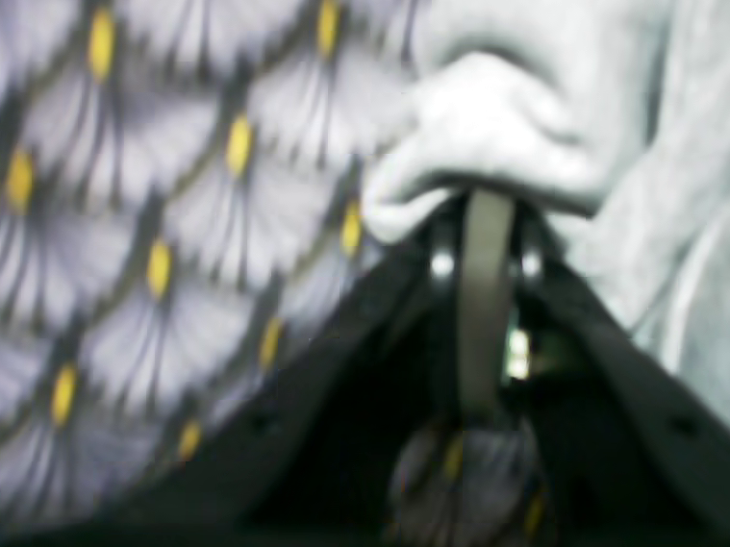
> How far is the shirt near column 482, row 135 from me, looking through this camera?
9.2 cm
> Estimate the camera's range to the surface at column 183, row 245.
10.4 cm
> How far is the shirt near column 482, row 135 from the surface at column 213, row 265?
5.5 cm
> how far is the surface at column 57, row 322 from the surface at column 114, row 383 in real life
1.5 cm
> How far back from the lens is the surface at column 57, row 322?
10.7 cm
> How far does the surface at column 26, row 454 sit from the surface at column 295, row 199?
7.0 cm
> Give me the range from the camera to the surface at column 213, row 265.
10.5 cm
